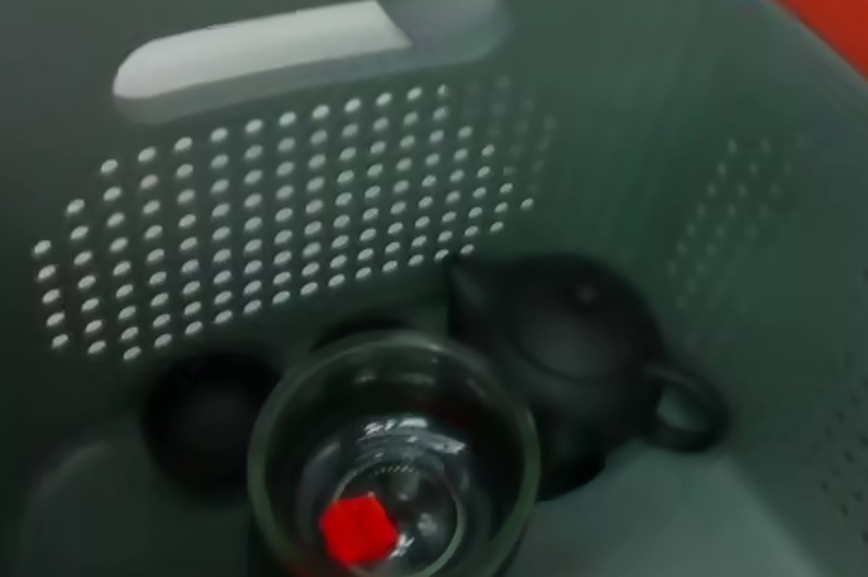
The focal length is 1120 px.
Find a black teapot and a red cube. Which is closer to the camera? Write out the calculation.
Black teapot: pixel (572, 348), depth ≈ 37.9 cm
Red cube: pixel (356, 529), depth ≈ 33.7 cm
Depths: 33.7 < 37.9
Answer: red cube
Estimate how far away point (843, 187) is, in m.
0.337
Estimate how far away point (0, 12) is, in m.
0.251
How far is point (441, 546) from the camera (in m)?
0.340
